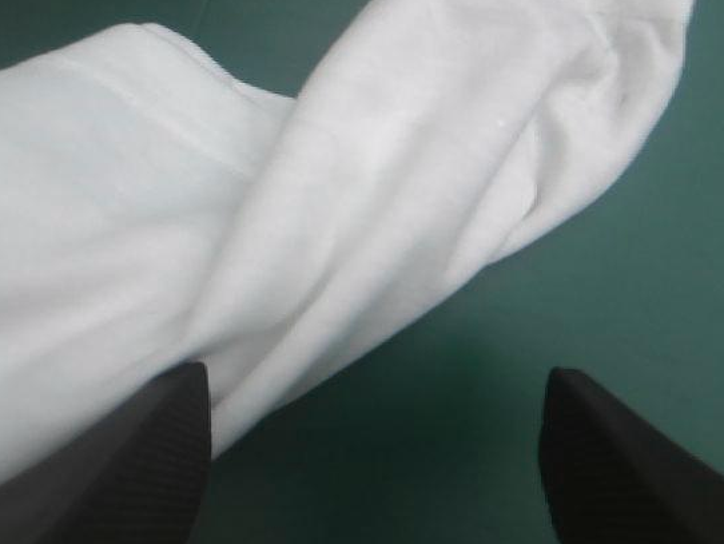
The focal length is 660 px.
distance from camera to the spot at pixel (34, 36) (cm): 17
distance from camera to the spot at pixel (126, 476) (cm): 9
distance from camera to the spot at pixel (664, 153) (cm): 17
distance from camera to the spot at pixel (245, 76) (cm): 17
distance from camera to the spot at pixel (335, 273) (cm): 14
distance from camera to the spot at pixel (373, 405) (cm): 16
